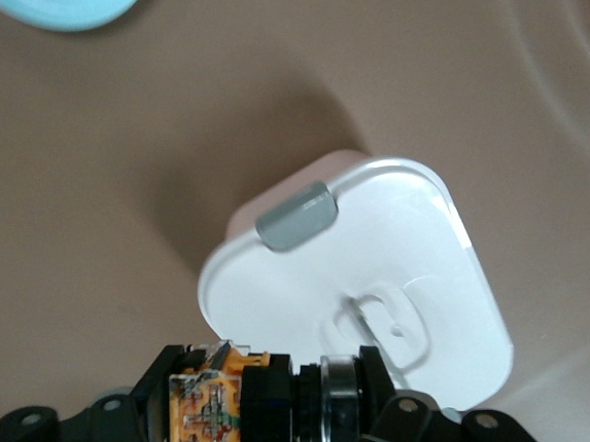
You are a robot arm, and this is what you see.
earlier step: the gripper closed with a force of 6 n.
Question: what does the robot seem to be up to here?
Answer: it seems to be reaching toward or handling a lidded container.

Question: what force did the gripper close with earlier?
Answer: 6 n

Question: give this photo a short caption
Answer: gripper by a white-lidded container

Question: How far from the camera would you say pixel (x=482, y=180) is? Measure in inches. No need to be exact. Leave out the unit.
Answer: 20

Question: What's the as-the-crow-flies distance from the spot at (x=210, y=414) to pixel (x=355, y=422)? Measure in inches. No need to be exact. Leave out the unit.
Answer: 2

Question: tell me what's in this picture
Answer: a pinkish container with a white lid and a grey clip sits on a plain brownish surface, with a black gripper at the bottom edge and part of a light blue object in the top left corner.

